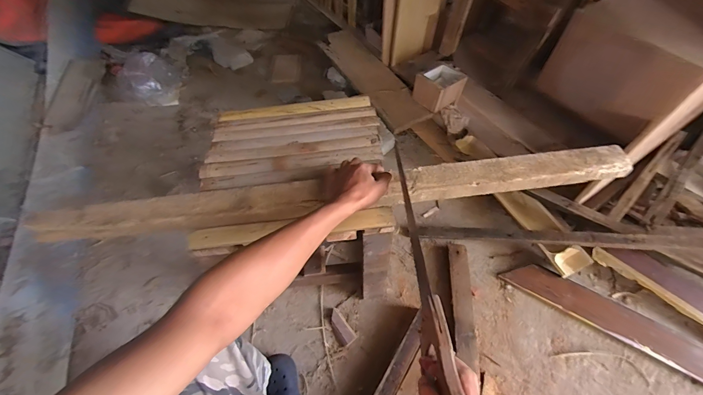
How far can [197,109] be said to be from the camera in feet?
4.378

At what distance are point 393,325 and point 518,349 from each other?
0.326 meters

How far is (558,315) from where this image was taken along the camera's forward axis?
0.852 m

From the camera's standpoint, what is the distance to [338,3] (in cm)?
160.5

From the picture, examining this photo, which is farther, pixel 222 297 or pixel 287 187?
pixel 287 187

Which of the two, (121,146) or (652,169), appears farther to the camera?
(121,146)

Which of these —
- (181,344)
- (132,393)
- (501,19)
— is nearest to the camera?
(132,393)

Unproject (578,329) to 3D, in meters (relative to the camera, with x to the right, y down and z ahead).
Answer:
(0.609, 0.354, 0.829)

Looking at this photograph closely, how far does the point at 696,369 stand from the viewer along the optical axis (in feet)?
2.474

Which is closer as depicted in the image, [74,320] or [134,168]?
[74,320]

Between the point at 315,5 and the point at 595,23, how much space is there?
1350mm

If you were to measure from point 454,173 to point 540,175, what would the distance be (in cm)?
15.9

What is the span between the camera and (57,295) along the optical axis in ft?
2.864

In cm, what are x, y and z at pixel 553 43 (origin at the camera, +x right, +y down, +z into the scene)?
(69.4, -53.2, 106.4)

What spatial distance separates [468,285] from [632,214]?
22.01 inches

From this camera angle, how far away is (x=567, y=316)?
0.851 metres

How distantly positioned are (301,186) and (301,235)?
0.164 meters

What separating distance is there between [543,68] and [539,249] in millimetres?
672

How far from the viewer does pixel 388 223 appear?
1.889ft

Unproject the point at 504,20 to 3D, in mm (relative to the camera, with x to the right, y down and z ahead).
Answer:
(650, -754, 1316)

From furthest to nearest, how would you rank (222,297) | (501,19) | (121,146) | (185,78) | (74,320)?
1. (185,78)
2. (501,19)
3. (121,146)
4. (74,320)
5. (222,297)

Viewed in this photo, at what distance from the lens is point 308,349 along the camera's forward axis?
2.670 ft

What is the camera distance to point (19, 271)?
0.861m
